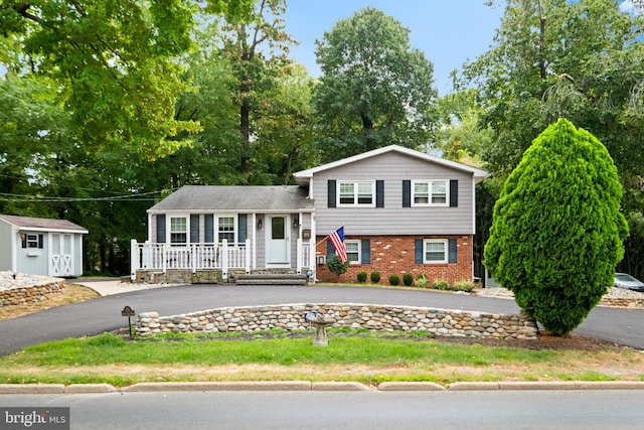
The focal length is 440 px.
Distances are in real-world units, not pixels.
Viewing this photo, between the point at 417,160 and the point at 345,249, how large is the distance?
5.13 meters

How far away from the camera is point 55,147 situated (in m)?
25.0

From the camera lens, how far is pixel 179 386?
6055 mm

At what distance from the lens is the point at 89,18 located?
376 inches

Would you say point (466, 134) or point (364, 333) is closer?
point (364, 333)

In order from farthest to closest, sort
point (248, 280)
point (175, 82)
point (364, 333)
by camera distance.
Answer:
1. point (248, 280)
2. point (175, 82)
3. point (364, 333)

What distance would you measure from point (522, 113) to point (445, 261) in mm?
7242

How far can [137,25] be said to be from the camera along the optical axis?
10.2 m

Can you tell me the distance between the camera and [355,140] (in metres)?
29.4

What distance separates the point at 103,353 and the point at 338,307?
5.05m

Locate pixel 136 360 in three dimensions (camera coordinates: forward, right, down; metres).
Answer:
(7.10, -3.02, 2.36)

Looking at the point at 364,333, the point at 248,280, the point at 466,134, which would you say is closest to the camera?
the point at 364,333

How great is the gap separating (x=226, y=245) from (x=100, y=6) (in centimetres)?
973

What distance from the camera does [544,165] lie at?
862cm

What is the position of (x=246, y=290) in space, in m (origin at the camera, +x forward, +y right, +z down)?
(14.55, -2.53, 2.52)

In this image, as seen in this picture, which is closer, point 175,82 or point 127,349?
point 127,349

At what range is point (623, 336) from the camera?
9.48 metres

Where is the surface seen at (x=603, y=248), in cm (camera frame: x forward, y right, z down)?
(823, 531, 63)

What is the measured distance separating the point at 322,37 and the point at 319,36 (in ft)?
1.17

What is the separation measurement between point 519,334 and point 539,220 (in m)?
2.49

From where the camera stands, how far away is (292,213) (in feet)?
61.8

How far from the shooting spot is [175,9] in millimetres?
9820

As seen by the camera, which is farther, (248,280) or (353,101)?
(353,101)
